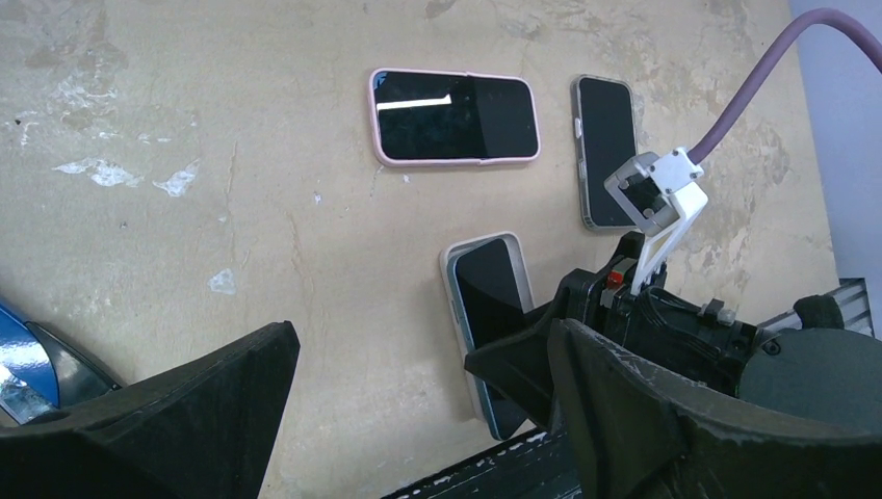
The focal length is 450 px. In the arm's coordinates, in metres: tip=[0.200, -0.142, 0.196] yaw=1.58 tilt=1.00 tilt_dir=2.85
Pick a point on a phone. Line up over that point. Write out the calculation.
Phone: at (487, 291)
Going straight down, the gripper lands at: (323, 314)
Error right in the picture ≈ 0.128 m
Error up in the picture ≈ 0.019 m
Picture right, in the arm's axes = (cos(yaw), sin(yaw)) = (cos(1.58), sin(1.58)) = (-0.009, 1.000)
Picture up, in the arm's axes = (-sin(yaw), cos(yaw)) = (-1.000, -0.009)
Move = error right · picture right + error up · picture up = 0.128 · (-0.009, 1.000) + 0.019 · (-1.000, -0.009) = (-0.020, 0.128) m
Target = tip + move = (0.200, -0.142) + (-0.020, 0.128) = (0.180, -0.014) m
Distance to move = √((-0.020)² + 0.128²) = 0.130 m
Lined up before moving (within 0.02 m)? 0.130 ≥ 0.02, so no
